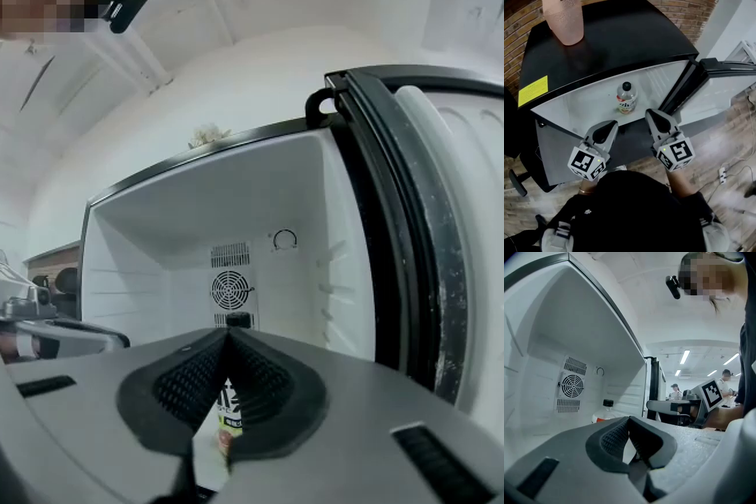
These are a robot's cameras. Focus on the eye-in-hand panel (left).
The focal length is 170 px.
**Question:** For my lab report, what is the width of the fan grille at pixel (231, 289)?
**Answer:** roughly 8.2 centimetres

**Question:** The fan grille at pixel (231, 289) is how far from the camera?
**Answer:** roughly 36.2 centimetres

